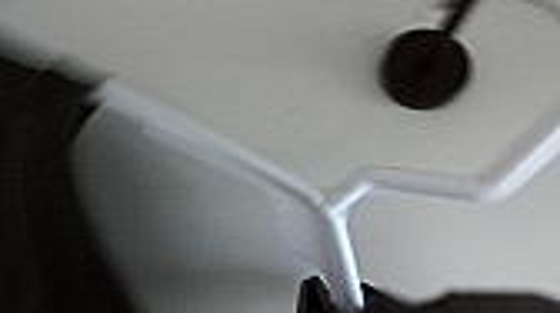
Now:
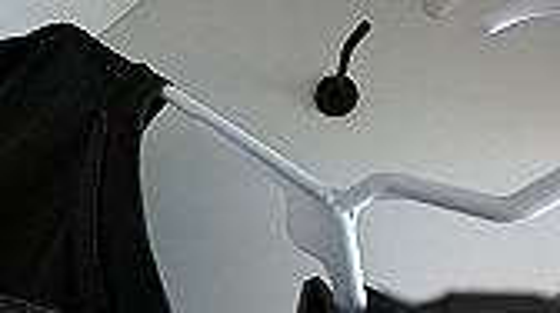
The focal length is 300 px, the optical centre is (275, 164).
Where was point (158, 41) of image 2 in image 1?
out of view
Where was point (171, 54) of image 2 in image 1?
out of view
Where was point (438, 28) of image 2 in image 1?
out of view
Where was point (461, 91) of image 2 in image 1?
out of view
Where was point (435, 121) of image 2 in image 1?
out of view
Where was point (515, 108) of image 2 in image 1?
out of view
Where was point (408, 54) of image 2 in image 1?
out of view
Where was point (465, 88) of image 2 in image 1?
out of view
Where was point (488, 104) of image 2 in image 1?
out of view
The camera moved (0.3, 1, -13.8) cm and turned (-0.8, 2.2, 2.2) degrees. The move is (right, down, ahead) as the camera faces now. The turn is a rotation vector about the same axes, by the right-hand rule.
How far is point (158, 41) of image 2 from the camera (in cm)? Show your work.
Same point in image 1: out of view, so can't triangulate
Depth ≈ 30.6 cm
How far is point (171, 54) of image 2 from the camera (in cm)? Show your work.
Same point in image 1: out of view, so can't triangulate
Depth ≈ 30.3 cm
